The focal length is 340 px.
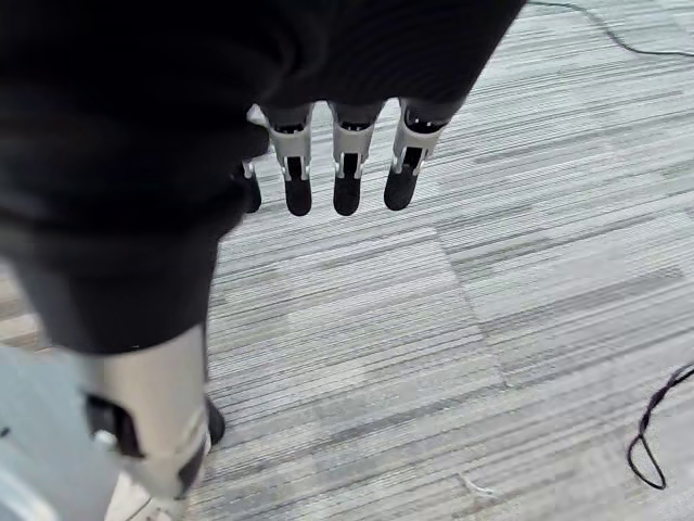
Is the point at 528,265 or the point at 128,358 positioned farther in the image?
the point at 528,265

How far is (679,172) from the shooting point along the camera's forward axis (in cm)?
70.8

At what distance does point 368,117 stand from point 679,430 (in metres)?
0.724

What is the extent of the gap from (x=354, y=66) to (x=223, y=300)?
0.533m

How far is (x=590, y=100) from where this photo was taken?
0.761 metres

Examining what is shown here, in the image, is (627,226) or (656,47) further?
(656,47)

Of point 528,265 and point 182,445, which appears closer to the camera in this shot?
point 182,445

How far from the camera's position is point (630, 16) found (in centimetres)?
86.8

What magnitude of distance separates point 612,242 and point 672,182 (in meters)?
0.226

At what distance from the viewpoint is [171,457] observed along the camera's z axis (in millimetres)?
102

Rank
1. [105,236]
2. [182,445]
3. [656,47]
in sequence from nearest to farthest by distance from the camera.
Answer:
[105,236], [182,445], [656,47]

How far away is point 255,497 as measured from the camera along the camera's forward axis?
0.470 metres

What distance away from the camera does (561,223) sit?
64.9cm

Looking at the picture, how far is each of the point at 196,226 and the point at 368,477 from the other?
512 millimetres

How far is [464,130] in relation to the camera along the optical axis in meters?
0.714

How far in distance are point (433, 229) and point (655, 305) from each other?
40.9 cm

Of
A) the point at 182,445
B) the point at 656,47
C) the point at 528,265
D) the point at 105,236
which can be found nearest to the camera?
the point at 105,236

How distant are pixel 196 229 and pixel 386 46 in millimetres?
56

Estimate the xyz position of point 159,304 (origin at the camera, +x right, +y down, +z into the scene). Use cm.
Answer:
(-4.1, 0.6, 7.7)

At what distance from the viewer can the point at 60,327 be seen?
7.9 cm

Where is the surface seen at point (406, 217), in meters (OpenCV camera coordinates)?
(0.126, -0.118, 0.638)

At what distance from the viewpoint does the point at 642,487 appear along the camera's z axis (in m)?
0.500

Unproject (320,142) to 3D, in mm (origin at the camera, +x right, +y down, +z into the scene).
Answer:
(-38, -278, 687)
